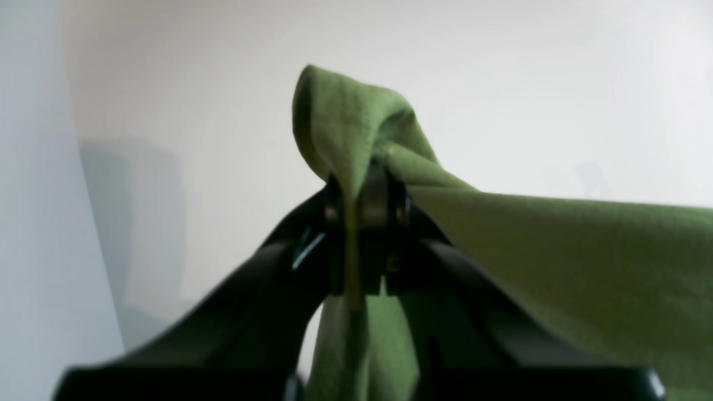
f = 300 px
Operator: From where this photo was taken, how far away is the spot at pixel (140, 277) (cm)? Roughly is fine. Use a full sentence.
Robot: The camera sees the spot at pixel (140, 277) at a depth of 56 cm.
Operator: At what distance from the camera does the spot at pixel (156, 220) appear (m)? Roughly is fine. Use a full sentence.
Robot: From the viewpoint of this photo, the spot at pixel (156, 220) is 0.54 m away.
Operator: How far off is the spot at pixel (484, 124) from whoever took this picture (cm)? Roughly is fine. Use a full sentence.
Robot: The camera sees the spot at pixel (484, 124) at a depth of 59 cm.
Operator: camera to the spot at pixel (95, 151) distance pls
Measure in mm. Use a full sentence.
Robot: The distance from the camera to the spot at pixel (95, 151) is 515 mm.
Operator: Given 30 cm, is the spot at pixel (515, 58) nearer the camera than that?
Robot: No
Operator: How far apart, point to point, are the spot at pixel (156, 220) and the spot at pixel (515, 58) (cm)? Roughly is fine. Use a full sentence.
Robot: Between the spot at pixel (156, 220) and the spot at pixel (515, 58), the distance is 73 cm.
